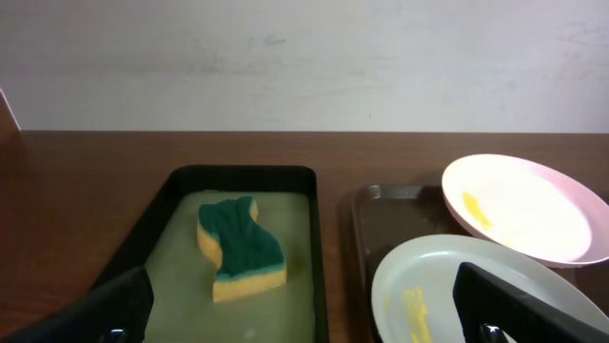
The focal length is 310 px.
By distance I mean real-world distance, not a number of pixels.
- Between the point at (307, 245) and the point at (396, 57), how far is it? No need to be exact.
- 398 millimetres
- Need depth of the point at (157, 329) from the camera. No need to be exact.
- 253 millimetres
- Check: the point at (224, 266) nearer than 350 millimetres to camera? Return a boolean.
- true
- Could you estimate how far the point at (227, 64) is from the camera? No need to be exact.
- 564 millimetres
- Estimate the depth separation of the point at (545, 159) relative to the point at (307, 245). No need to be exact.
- 196 millimetres
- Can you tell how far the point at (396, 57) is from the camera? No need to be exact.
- 562 millimetres
